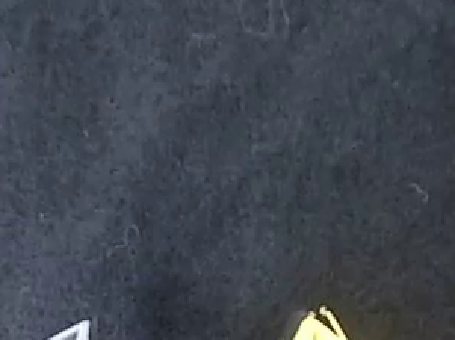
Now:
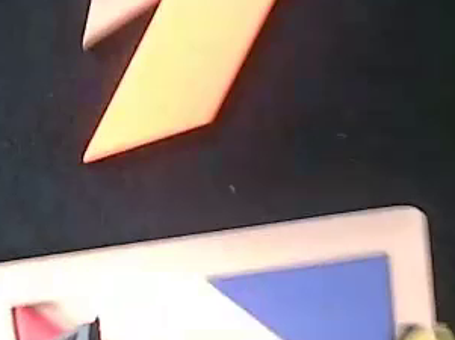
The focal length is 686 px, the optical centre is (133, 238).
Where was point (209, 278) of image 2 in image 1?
out of view
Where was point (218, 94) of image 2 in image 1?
out of view
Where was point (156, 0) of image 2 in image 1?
out of view
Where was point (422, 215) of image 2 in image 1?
out of view
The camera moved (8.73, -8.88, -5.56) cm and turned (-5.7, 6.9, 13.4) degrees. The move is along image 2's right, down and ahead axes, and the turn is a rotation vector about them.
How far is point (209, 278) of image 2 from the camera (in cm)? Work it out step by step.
In image 1: out of view, so can't triangulate
Estimated depth: about 18.5 cm
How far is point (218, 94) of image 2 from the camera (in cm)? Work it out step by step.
In image 1: out of view, so can't triangulate
Estimated depth: about 18.1 cm
